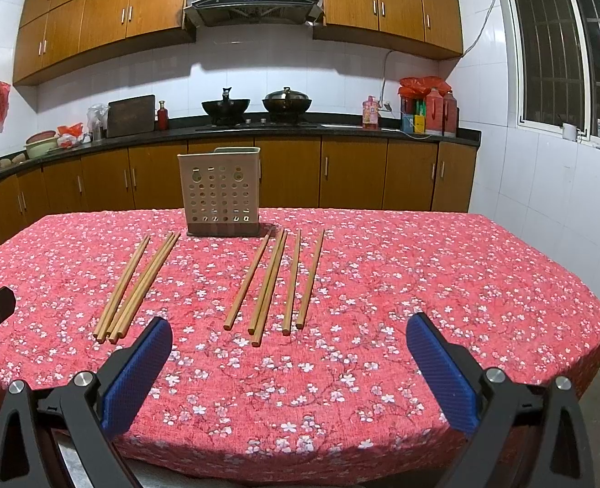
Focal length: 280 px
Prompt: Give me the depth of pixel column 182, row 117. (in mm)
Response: Somewhere near 1851 millimeters.

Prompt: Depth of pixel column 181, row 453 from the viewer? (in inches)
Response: 5.9 inches.

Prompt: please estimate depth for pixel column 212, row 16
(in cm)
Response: I'd estimate 138.9 centimeters.

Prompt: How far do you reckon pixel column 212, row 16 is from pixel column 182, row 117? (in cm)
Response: About 81.1 centimeters.

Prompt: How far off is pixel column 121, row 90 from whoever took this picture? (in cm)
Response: I'd say 166.5 centimeters.

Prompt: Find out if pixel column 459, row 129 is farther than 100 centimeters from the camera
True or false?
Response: true

